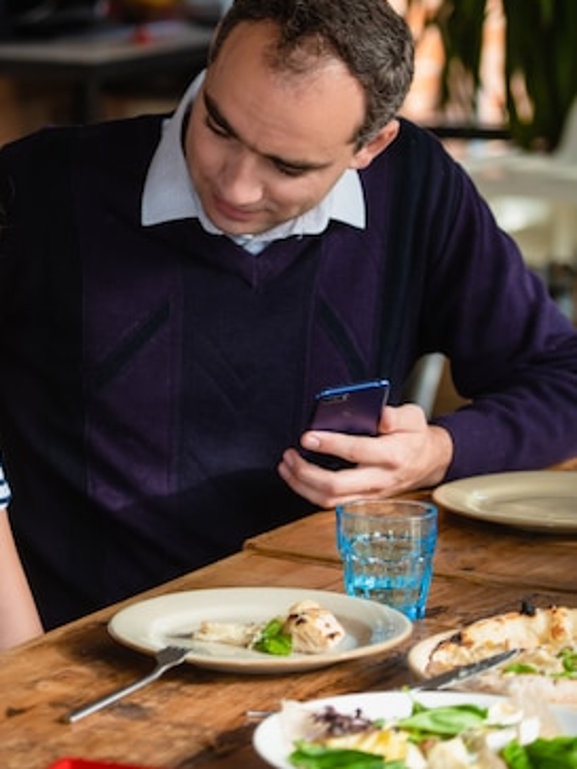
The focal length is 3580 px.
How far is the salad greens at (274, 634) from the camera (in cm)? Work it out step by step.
Edges: (251, 643), (292, 643)
Physical size parallel to the image plane ≈ 3.1 cm
Size in pixels = 292 − 251 = 41 px
Distance = focal length × physical size ÷ size in pixels = 3580 × 3.1 ÷ 41 = 270.7 cm
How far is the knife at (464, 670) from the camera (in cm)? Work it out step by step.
Edges: (417, 691), (519, 650)
Physical size parallel to the image plane ≈ 8.0 cm
Size in pixels = √((519 − 417)² + (691 − 650)²) = 110 px
Distance = focal length × physical size ÷ size in pixels = 3580 × 8.0 ÷ 110 = 260.4 cm
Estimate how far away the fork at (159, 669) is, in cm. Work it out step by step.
Edges: (66, 723), (186, 647)
Physical size parallel to the image plane ≈ 10.4 cm
Size in pixels = √((186 − 66)² + (723 − 647)²) = 142 px
Distance = focal length × physical size ÷ size in pixels = 3580 × 10.4 ÷ 142 = 262.2 cm
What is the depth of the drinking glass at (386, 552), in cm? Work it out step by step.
Edges: (410, 499), (410, 620)
Physical size parallel to the image plane ≈ 9.5 cm
Size in pixels = 620 − 499 = 121 px
Distance = focal length × physical size ÷ size in pixels = 3580 × 9.5 ÷ 121 = 281.1 cm
